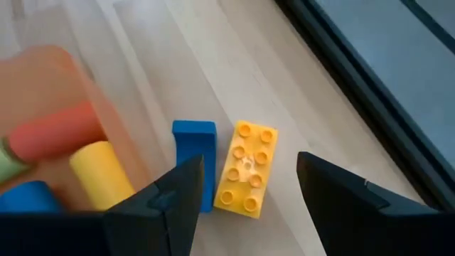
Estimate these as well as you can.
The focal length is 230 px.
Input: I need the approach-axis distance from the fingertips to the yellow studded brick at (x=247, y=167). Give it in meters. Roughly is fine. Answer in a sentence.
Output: Along where the gripper points, the separation between its tips and the yellow studded brick at (x=247, y=167) is 0.05 m.
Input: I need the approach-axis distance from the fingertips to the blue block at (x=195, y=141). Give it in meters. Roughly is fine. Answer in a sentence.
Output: Along where the gripper points, the separation between its tips and the blue block at (x=195, y=141) is 0.05 m.
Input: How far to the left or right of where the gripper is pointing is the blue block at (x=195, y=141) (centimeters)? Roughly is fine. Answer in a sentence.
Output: In the left-right direction, the blue block at (x=195, y=141) is displaced from the claw by 3 cm left.
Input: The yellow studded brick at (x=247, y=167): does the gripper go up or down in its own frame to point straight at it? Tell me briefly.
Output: It's down.
